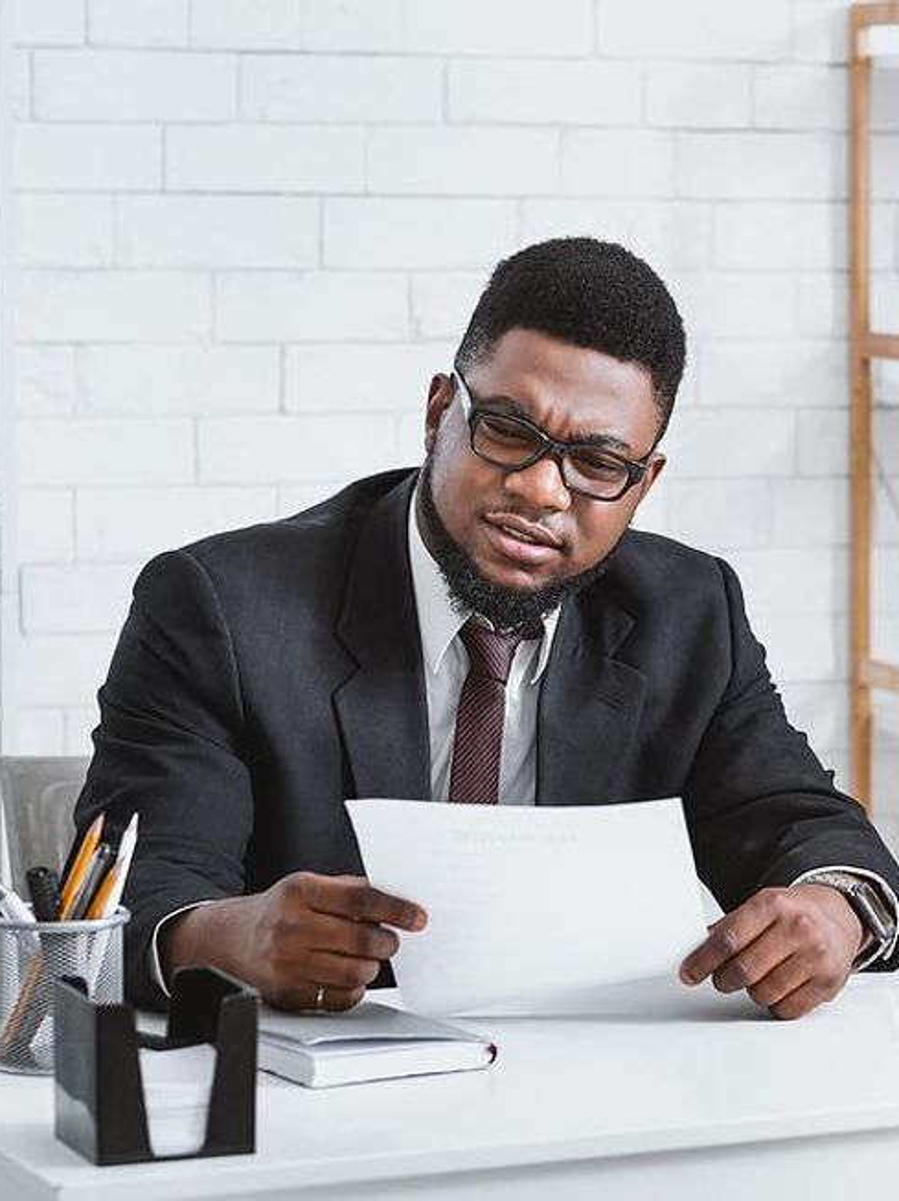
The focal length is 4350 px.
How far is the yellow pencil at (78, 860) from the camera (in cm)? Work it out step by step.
Edge pixels: (100, 814), (60, 921)
Physical span across the line of sight: about 7.8 cm
Apparent span = sqrt((100 - 60)^2 + (921 - 814)^2) = 114 px
Distance from the camera = focal length * physical span / apparent span = 4350 * 7.8 / 114 = 297.6 cm
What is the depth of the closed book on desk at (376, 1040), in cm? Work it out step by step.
Edge pixels: (258, 1062), (494, 1046)
Physical span across the line of sight: about 15.9 cm
Apparent span = sqrt((494 - 258)^2 + (1062 - 1046)^2) = 237 px
Distance from the camera = focal length * physical span / apparent span = 4350 * 15.9 / 237 = 291.8 cm
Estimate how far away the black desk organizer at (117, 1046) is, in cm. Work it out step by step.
Edge pixels: (53, 1066), (258, 1066)
Physical span across the line of sight: about 12.2 cm
Apparent span = 258 - 53 = 205 px
Distance from the camera = focal length * physical span / apparent span = 4350 * 12.2 / 205 = 258.9 cm
